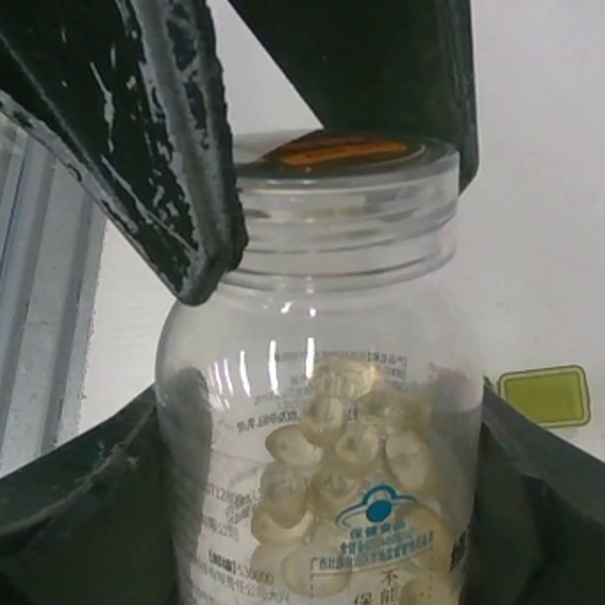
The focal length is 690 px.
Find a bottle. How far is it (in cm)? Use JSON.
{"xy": [321, 388], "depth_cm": 8.6}
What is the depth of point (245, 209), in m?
0.08
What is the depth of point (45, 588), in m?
0.06
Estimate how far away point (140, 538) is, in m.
0.10
